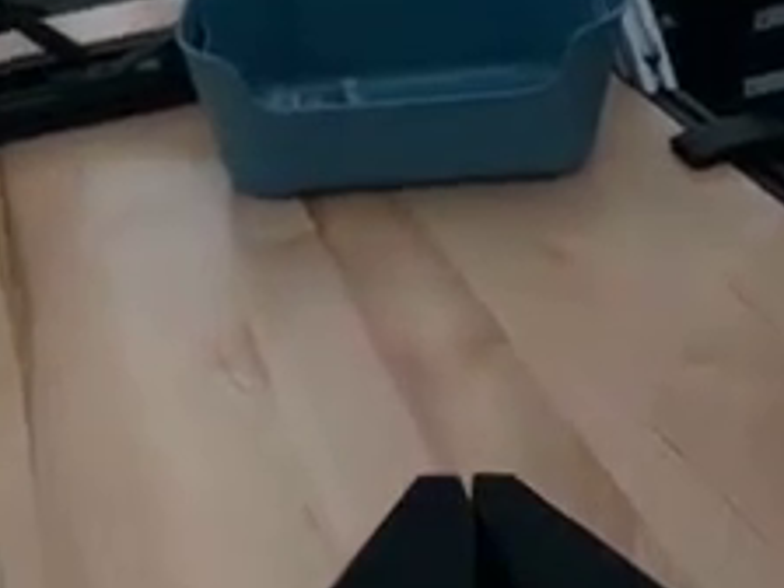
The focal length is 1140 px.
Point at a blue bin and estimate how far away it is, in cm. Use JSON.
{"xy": [397, 57], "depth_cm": 60.8}
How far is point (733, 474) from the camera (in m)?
0.372
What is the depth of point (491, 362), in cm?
43.0
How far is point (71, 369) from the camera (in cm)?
45.0
